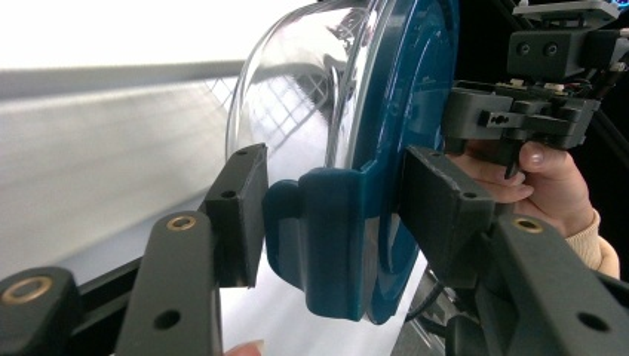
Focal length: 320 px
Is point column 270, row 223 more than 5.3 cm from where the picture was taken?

yes

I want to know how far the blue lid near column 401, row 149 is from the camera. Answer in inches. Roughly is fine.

approx. 4 in

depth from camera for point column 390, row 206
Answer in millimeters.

approx. 114 mm

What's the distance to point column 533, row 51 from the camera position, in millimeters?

approx. 226 mm

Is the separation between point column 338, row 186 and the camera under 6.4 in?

yes

